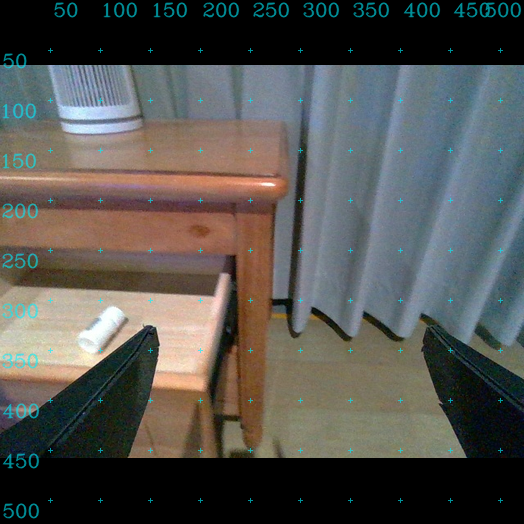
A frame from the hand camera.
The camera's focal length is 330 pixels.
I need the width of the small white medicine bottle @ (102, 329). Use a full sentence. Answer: The small white medicine bottle @ (102, 329) is approximately 30 millimeters in width.
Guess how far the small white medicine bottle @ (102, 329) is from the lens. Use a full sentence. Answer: The small white medicine bottle @ (102, 329) appears at a camera distance of 382 millimeters.
